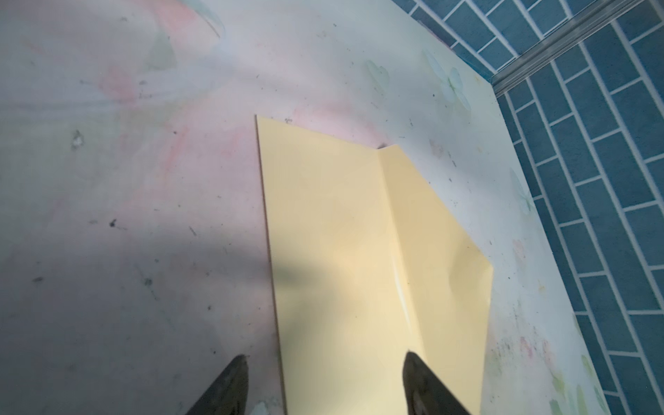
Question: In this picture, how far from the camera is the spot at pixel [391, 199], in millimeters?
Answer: 206 millimeters.

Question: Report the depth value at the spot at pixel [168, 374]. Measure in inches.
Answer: 3.4 inches.

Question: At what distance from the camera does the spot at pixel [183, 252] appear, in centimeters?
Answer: 10.5 centimeters.

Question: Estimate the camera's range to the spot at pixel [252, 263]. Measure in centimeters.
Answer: 12.1 centimeters.

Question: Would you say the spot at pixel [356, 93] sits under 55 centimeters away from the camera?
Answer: Yes.

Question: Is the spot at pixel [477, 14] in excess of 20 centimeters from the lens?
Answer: Yes.

